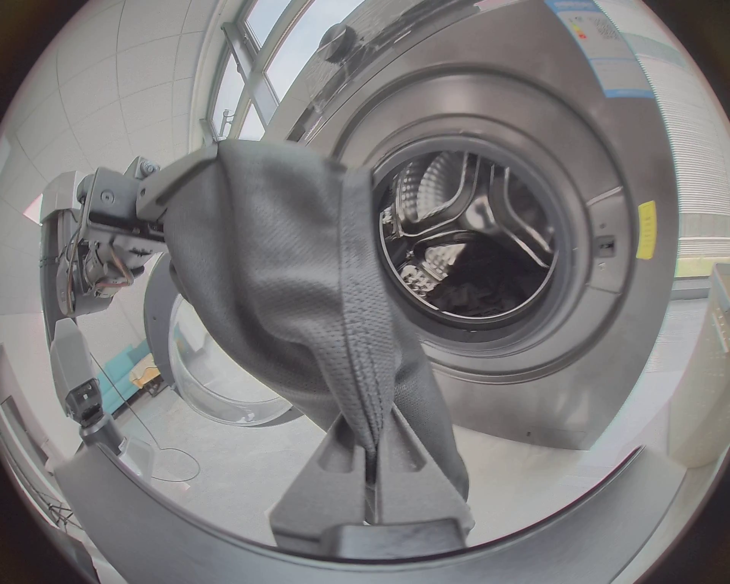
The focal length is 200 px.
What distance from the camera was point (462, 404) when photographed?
0.378m

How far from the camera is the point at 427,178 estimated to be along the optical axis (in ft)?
1.582

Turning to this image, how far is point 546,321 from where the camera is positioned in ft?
0.632

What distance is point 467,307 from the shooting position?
37.8cm

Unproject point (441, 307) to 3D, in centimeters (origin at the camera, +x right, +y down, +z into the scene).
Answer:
(16.0, 3.4, 39.6)

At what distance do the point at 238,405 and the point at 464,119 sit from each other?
58.1 centimetres

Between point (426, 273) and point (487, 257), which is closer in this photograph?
point (487, 257)

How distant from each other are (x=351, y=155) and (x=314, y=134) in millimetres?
81

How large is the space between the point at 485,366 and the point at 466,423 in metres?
0.245

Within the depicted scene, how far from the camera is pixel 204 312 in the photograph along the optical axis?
0.087m

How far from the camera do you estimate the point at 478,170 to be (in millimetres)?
372

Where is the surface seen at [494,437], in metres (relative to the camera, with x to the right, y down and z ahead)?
(0.323, 0.367, 0.368)

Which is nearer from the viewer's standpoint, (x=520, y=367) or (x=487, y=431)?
(x=520, y=367)

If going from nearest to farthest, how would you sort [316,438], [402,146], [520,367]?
[402,146]
[520,367]
[316,438]

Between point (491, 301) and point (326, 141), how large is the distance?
0.450 meters

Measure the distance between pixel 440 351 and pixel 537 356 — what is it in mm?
167

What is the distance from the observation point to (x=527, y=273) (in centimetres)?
38.3

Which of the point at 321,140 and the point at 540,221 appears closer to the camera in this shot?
the point at 321,140

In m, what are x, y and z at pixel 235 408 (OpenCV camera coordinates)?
(-0.265, 0.238, 0.322)

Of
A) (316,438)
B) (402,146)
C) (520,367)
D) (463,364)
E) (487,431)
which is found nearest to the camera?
(402,146)

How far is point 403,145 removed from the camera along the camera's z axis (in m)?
0.203

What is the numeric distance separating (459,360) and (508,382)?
3.77 inches

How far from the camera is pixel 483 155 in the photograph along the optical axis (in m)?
0.156
